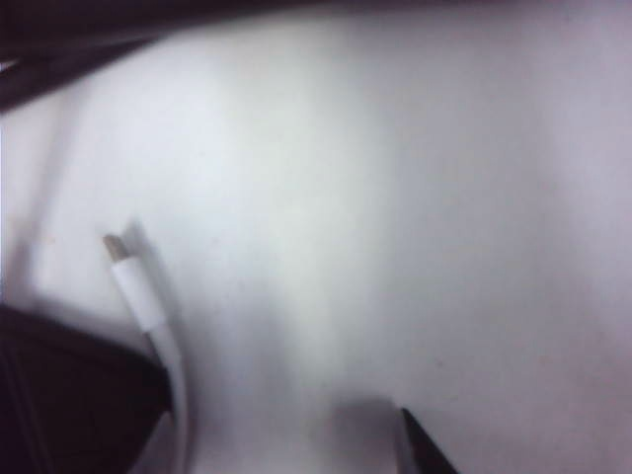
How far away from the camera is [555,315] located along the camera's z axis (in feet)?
0.307

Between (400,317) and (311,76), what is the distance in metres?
0.058

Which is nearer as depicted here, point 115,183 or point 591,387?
point 591,387

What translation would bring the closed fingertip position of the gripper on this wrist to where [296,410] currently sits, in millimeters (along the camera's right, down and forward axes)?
(3, 3, 13)

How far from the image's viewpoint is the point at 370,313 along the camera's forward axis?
0.102 meters

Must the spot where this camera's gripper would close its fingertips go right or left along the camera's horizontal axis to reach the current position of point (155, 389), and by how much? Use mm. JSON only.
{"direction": "left", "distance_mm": 31}

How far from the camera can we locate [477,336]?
0.097m

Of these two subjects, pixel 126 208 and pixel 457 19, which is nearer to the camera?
pixel 457 19

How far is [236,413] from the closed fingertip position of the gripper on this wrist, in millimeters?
22

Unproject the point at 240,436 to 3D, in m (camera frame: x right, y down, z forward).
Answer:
(-0.021, 0.049, 0.112)

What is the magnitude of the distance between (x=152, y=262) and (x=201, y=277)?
0.045ft

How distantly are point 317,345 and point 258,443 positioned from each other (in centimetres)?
3.0

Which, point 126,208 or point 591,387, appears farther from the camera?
point 126,208

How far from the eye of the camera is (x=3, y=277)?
12.3 centimetres

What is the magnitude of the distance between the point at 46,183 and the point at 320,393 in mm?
89

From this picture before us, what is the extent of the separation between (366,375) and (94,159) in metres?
0.086

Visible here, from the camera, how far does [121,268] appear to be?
11.3 centimetres

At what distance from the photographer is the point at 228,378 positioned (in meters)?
0.111

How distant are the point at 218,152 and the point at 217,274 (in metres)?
0.029

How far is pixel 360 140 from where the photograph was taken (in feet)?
0.327

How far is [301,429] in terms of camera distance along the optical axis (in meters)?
0.108

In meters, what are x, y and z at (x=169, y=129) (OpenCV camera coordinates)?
(-0.038, -0.026, 0.109)

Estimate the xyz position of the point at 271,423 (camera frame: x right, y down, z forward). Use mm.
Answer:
(-13, 45, 110)

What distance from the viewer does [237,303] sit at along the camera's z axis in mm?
109
